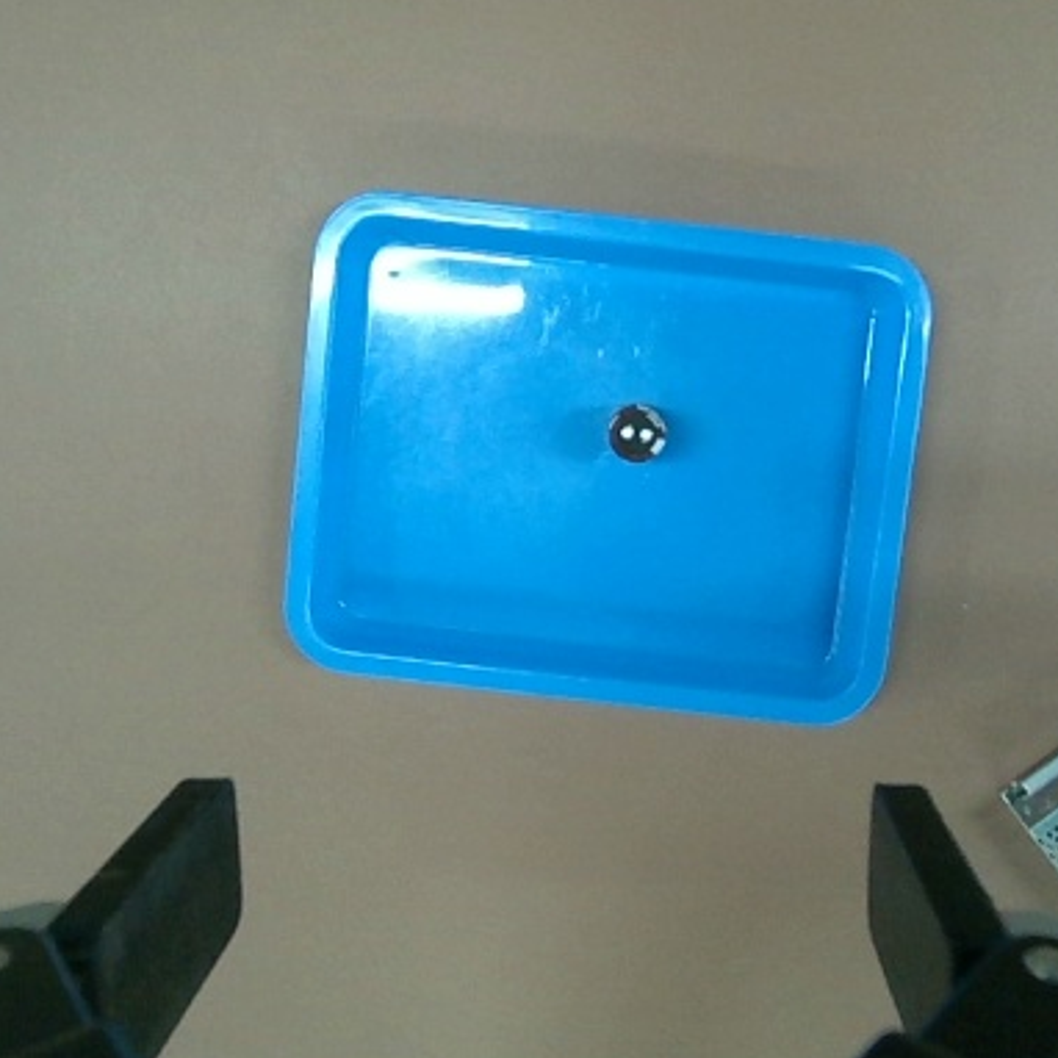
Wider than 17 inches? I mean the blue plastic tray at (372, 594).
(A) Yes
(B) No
B

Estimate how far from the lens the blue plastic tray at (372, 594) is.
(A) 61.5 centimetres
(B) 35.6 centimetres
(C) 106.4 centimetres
A

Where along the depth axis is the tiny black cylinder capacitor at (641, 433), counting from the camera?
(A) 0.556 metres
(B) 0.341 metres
A

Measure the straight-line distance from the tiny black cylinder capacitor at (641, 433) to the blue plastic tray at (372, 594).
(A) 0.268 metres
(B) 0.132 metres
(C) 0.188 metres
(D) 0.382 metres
C

